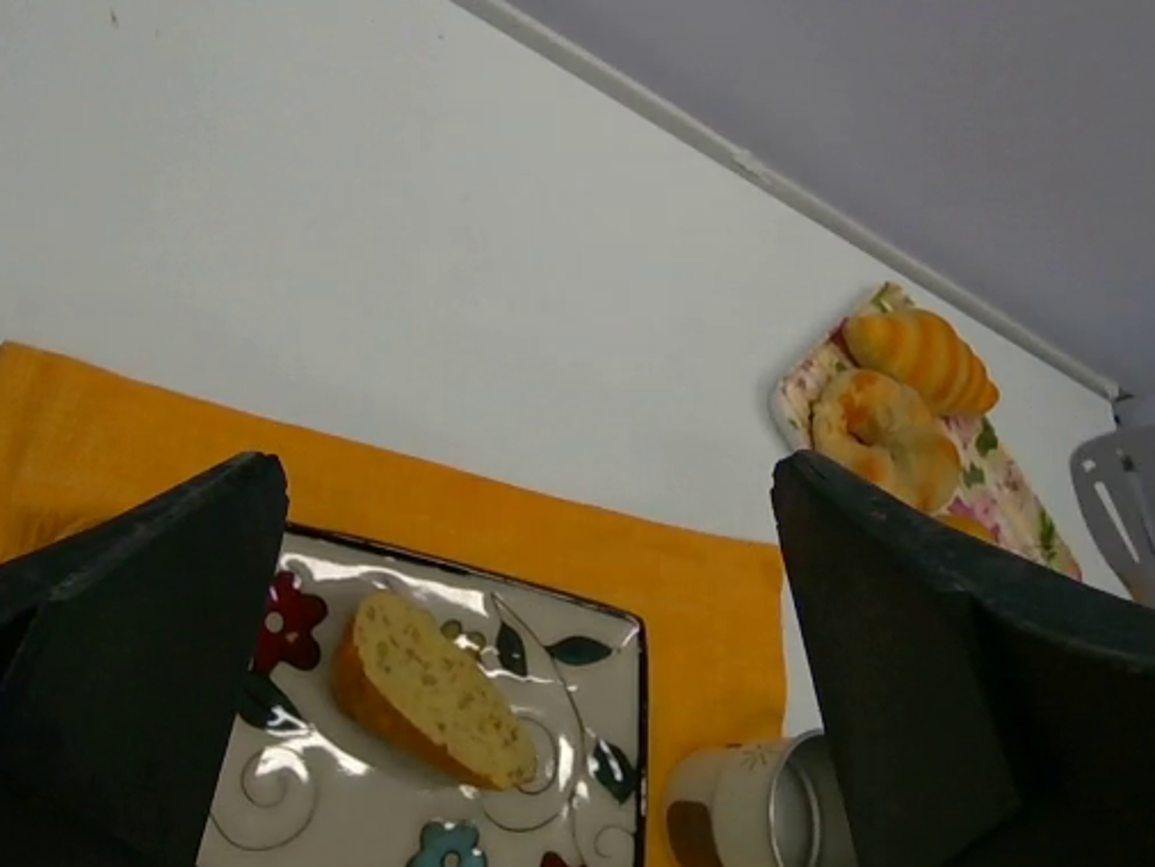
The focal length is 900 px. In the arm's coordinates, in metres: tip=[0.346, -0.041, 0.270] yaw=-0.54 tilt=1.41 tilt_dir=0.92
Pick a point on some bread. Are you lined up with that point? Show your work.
Bread: pixel (407, 683)
Where the gripper would land, going straight down: (181, 669)
Gap right in the picture ~ 0.077 m
Gap up in the picture ~ -0.003 m
Picture right, in the arm's axes = (cos(yaw), sin(yaw)) = (cos(-0.54), sin(-0.54)) = (0.858, -0.514)
Picture up, in the arm's axes = (-sin(yaw), cos(yaw)) = (0.514, 0.858)
Move = gap right * picture right + gap up * picture up = 0.077 * (0.858, -0.514) + (-0.003) * (0.514, 0.858) = (0.065, -0.042) m
Goal = tip + move = (0.346, -0.041) + (0.065, -0.042) = (0.411, -0.083) m
Distance to move = sqrt(0.065**2 + (-0.042)**2) = 0.077 m
Lined up (within 0.02 m)? 0.077 >= 0.02, so no
